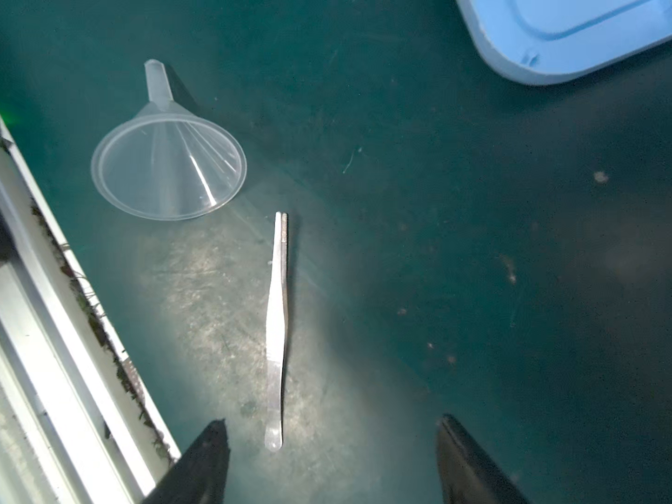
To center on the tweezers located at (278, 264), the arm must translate left.
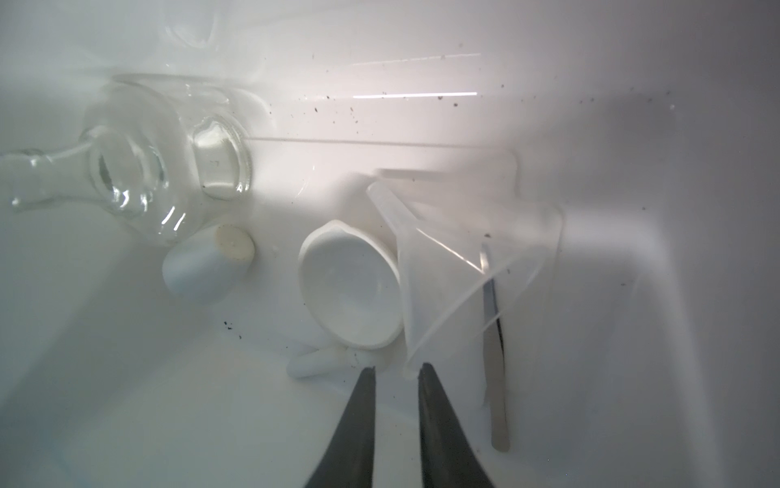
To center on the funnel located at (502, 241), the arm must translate right.
